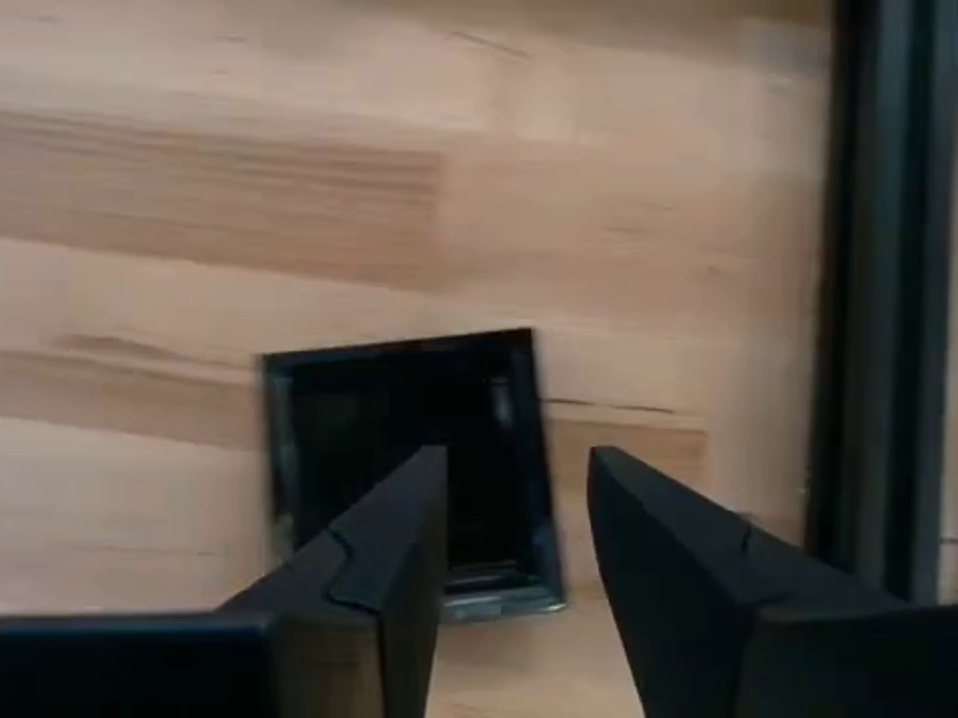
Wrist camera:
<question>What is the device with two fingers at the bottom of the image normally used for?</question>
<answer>It is normally used for grasping and holding objects.</answer>
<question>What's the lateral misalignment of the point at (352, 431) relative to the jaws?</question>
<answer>37 mm left</answer>
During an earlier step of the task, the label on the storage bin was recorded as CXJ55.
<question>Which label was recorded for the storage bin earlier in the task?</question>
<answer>The label recorded for the storage bin was CXJ55.</answer>
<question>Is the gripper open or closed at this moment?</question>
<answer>It is open.</answer>
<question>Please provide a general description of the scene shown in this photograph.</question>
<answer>The photograph looks down on a light wooden surface with visible grain, on which a dark, glossy, square item with a raised rim is resting. Two dark gripper fingers extend into view from the bottom edge, and a long dark bar or rail runs along the right side. The image is somewhat blurred.</answer>
